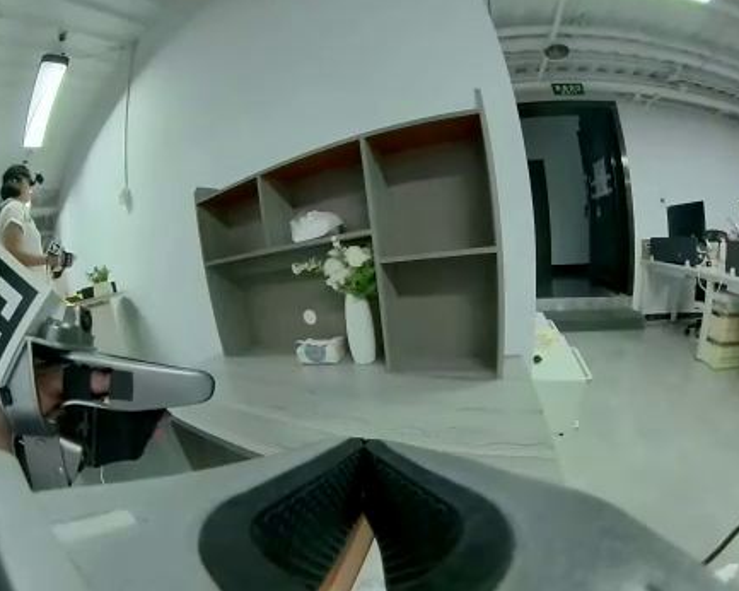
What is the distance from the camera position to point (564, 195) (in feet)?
9.82

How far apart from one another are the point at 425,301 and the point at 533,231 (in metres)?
0.31

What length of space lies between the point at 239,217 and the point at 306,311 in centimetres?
41.6

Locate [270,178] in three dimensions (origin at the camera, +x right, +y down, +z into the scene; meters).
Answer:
(-0.276, -0.332, 0.674)

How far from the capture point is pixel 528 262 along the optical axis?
1.803 ft

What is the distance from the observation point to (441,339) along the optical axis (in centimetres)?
65.7

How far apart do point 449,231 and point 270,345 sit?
0.72 metres

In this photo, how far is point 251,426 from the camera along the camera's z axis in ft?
1.42

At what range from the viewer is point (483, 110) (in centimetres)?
42.9

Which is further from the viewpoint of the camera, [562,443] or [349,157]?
[562,443]

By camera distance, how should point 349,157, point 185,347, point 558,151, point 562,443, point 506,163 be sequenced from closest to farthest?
point 506,163
point 349,157
point 562,443
point 185,347
point 558,151

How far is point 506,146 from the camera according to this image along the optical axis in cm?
51.9

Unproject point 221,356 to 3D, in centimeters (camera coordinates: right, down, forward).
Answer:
(-55.5, 21.9, 86.7)

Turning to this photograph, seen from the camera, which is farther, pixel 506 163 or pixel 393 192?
pixel 393 192

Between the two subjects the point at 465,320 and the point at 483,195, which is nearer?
the point at 483,195

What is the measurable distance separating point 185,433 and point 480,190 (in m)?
1.06

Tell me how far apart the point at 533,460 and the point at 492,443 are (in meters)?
0.06

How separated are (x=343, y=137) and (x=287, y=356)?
2.208 feet

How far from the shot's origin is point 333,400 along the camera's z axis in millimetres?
506

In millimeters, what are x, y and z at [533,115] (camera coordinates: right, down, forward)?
(2103, -2377, 2685)

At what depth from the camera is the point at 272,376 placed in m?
0.66

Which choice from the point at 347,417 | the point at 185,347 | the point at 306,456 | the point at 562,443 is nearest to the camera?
the point at 306,456

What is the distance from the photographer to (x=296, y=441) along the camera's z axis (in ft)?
1.26
